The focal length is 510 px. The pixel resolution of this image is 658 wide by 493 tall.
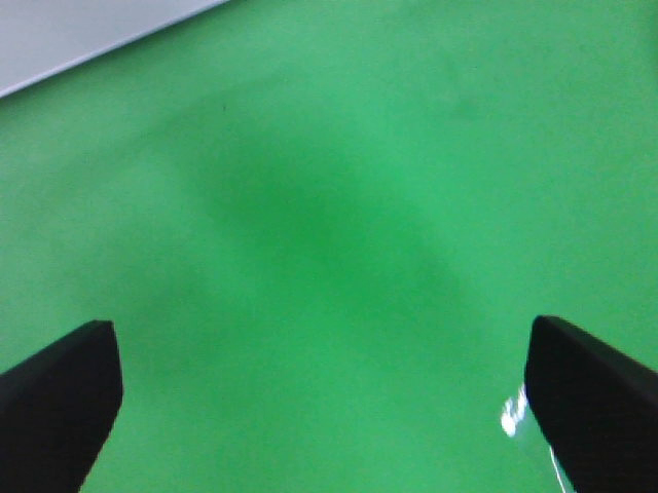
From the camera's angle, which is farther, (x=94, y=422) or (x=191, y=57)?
(x=191, y=57)

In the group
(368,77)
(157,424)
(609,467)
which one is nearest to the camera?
(609,467)

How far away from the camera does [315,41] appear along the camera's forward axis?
9.67 inches

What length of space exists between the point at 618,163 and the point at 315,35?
0.559 ft

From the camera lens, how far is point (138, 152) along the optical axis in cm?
22.4

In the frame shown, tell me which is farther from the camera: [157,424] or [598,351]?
[157,424]

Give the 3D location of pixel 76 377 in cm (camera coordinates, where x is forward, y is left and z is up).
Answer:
(10.0, 4.9, -3.0)

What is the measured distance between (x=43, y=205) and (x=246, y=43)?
0.12 meters

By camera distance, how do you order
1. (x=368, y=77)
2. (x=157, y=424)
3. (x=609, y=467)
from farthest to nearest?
(x=368, y=77) > (x=157, y=424) > (x=609, y=467)

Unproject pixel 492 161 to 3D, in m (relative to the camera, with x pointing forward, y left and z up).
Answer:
(0.255, -0.083, 0.031)

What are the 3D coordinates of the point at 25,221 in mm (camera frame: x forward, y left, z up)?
(214, 126, 1)

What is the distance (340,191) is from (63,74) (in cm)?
13.4

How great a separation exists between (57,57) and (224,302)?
132 millimetres

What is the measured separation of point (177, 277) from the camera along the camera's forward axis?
0.22m

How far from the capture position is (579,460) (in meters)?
0.10

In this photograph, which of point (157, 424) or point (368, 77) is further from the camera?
point (368, 77)

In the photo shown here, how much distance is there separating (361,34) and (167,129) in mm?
105

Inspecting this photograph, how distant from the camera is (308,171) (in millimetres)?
235

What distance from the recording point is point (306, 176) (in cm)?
23.4

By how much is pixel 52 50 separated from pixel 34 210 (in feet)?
0.24

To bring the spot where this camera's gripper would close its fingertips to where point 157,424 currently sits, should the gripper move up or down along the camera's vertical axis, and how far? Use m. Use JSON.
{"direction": "down", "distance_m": 0.050}

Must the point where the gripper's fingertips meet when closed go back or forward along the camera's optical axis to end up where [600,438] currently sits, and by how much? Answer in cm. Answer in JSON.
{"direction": "back", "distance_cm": 2.6}

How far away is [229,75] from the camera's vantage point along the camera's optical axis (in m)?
0.24

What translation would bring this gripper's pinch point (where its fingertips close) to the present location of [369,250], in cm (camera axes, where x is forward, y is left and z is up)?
(11.4, -2.0, 2.0)

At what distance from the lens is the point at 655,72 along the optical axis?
280mm

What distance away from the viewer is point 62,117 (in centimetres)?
22.3

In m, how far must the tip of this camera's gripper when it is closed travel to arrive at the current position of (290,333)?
0.10
